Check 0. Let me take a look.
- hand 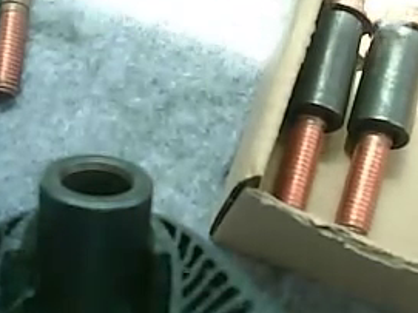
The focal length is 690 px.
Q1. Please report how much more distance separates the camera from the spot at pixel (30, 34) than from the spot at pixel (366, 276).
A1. 0.038 meters.

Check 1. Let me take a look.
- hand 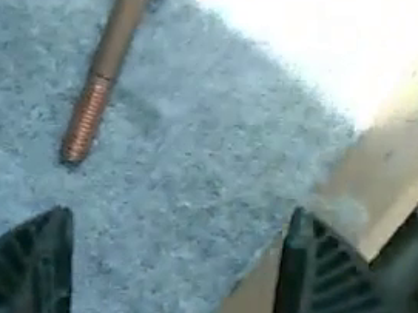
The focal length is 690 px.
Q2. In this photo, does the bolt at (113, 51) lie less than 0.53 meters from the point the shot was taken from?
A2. Yep.

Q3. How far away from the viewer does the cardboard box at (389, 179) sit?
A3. 0.211 meters.

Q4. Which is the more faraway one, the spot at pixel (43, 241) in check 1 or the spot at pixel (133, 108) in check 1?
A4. The spot at pixel (133, 108) in check 1.

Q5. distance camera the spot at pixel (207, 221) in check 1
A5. 0.241 meters.

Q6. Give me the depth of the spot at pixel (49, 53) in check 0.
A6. 0.212 meters.

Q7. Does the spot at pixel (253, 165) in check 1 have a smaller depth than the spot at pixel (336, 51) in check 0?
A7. Nope.

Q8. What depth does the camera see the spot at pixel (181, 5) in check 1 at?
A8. 0.230 meters.

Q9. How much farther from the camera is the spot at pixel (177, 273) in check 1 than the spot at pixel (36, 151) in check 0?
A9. 0.041 meters.

